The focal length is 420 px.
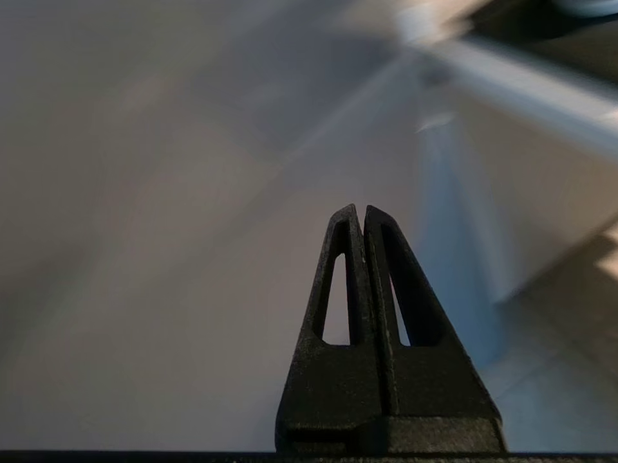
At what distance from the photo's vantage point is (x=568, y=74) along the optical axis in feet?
1.379

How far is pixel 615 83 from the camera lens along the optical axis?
387 mm

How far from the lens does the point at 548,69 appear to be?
1.437 feet

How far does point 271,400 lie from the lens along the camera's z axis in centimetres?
73.7

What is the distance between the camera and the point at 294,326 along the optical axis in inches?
25.63
